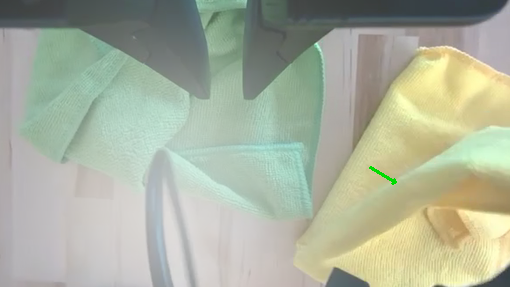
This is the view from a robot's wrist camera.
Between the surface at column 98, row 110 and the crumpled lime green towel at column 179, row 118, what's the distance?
around 56 millimetres

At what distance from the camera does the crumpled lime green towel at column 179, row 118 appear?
around 199 millimetres

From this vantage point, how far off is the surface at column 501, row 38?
around 208 millimetres

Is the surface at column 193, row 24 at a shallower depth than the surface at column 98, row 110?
yes

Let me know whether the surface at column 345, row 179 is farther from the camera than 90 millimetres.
yes

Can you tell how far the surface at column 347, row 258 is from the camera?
around 218 millimetres

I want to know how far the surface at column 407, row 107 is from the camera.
around 206 millimetres

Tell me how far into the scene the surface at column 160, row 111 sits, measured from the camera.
around 198 millimetres

